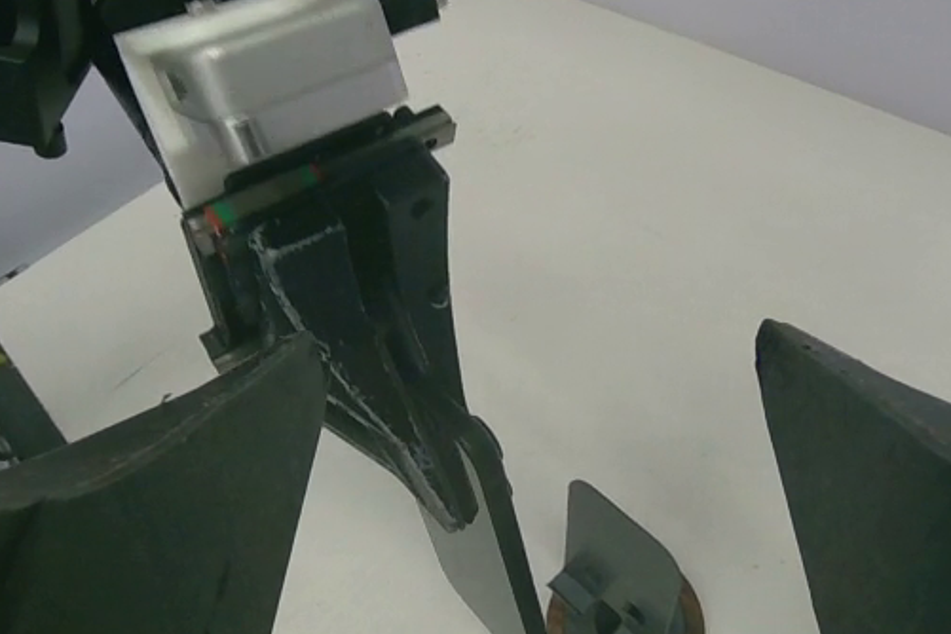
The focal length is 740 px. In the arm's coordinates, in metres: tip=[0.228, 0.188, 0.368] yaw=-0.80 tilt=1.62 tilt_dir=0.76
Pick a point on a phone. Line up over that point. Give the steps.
Phone: pixel (502, 572)
Where the gripper would land: below the image
Error right in the image: about -0.029 m
Error up in the image: about 0.002 m
Image right, in the arm's axes = (cos(yaw), sin(yaw)) = (cos(-0.80), sin(-0.80)) = (0.697, -0.717)
Image up, in the arm's axes = (-sin(yaw), cos(yaw)) = (0.717, 0.697)
Move = error right * image right + error up * image up = -0.029 * (0.697, -0.717) + 0.002 * (0.717, 0.697) = (-0.019, 0.022) m
New position = tip + move = (0.228, 0.188) + (-0.019, 0.022) = (0.209, 0.210) m
Length of the move = sqrt((-0.019)^2 + 0.022^2) = 0.029 m
Lined up before moving (within 0.02 m)? 0.029 >= 0.02, so no
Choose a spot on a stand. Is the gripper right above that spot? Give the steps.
Stand: pixel (625, 608)
Where the gripper would land: below the image
Error right in the image: about 0.010 m
Error up in the image: about 0.035 m
Image right, in the arm's axes = (cos(yaw), sin(yaw)) = (cos(-0.80), sin(-0.80)) = (0.697, -0.717)
Image up, in the arm's axes = (-sin(yaw), cos(yaw)) = (0.717, 0.697)
Move = error right * image right + error up * image up = 0.010 * (0.697, -0.717) + 0.035 * (0.717, 0.697) = (0.032, 0.017) m
New position = tip + move = (0.228, 0.188) + (0.032, 0.017) = (0.260, 0.205) m
Length of the move = sqrt(0.032^2 + 0.017^2) = 0.036 m
Lined up (within 0.02 m)? 0.036 >= 0.02, so no
